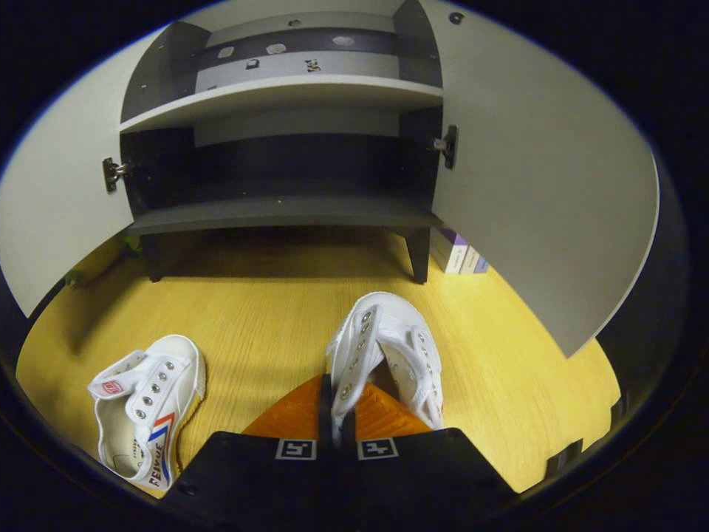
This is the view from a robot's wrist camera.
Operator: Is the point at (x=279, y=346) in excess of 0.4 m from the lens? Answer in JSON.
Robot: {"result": false}
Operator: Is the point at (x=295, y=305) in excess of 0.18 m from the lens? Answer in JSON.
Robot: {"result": true}
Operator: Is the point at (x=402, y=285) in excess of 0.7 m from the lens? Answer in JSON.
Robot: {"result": false}
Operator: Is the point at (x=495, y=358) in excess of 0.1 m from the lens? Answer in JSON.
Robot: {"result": true}
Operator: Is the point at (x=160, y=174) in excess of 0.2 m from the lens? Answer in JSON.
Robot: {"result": true}
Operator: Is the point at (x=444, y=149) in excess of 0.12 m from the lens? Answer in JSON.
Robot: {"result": true}
